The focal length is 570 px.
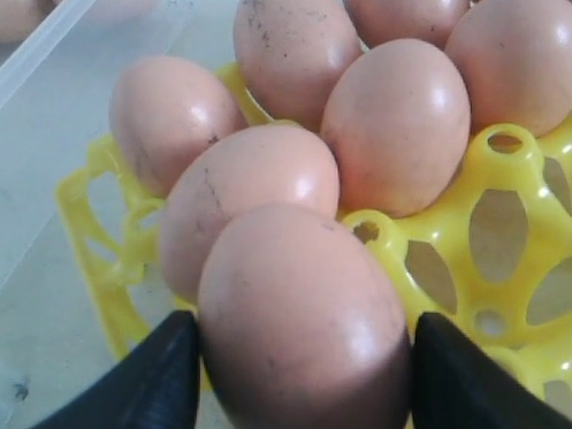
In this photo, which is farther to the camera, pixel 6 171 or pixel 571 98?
pixel 6 171

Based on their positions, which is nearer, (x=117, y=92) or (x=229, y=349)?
(x=229, y=349)

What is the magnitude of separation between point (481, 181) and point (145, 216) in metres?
0.105

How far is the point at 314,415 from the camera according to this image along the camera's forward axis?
0.329ft

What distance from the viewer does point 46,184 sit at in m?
0.244

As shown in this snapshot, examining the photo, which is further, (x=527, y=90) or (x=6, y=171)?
(x=6, y=171)

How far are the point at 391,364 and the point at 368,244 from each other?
5.2cm

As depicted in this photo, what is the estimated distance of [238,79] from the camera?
199 mm

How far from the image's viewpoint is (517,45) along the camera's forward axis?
0.520 ft

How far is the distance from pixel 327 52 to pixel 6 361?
161 millimetres

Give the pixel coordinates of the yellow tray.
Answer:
(559, 196)

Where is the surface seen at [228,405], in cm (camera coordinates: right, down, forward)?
(-1.1, 3.6, 11.0)

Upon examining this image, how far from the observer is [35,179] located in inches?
9.33

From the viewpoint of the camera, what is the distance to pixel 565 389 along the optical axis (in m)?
0.142

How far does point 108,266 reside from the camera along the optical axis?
7.61 inches

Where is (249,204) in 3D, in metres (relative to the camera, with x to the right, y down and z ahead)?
(-0.009, -0.003, 0.137)

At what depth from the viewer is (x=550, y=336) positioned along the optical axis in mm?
143

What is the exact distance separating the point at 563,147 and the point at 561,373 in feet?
0.235
